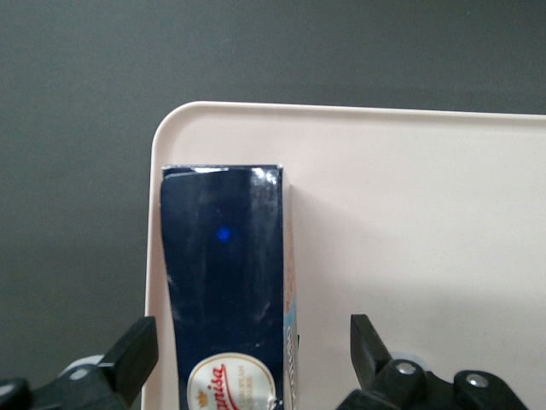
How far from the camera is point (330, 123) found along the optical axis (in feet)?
0.753

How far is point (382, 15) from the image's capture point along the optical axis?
0.750 ft

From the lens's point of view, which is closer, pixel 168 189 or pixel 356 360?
pixel 168 189

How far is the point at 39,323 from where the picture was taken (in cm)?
24.2

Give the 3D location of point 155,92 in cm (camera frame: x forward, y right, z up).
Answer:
(23.6, -8.6, 8.4)

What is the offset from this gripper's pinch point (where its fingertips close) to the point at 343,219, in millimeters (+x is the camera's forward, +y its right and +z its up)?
(67, 59, 45)

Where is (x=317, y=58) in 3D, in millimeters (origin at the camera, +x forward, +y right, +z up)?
(231, 30, 106)

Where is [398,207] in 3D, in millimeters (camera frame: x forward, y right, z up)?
(228, 85, 1)

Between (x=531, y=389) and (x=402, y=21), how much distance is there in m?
0.267

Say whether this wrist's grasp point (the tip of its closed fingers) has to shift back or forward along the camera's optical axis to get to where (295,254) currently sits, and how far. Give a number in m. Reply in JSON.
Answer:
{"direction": "forward", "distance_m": 0.068}

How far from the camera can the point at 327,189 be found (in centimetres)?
23.0

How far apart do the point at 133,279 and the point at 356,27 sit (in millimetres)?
238

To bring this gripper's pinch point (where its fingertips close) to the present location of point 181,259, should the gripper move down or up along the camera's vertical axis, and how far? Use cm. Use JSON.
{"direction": "up", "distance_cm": 3.5}

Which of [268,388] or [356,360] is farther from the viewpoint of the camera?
[356,360]

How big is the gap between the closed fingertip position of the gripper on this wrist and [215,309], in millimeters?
54

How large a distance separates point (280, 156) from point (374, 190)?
70 mm

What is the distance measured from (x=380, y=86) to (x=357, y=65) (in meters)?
0.021

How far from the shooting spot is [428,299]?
0.228m

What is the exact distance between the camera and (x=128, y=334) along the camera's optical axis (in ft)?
0.423

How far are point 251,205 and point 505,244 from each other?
8.02 inches

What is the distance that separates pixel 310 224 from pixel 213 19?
0.161 meters

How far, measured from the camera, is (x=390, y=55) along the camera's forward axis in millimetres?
229

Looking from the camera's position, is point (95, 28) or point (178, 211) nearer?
point (178, 211)

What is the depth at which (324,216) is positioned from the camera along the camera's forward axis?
9.08 inches

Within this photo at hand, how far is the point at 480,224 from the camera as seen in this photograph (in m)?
0.226

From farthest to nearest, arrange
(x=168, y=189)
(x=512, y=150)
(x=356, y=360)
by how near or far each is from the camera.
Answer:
(x=512, y=150) > (x=356, y=360) > (x=168, y=189)

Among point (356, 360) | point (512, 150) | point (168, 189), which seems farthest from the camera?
point (512, 150)
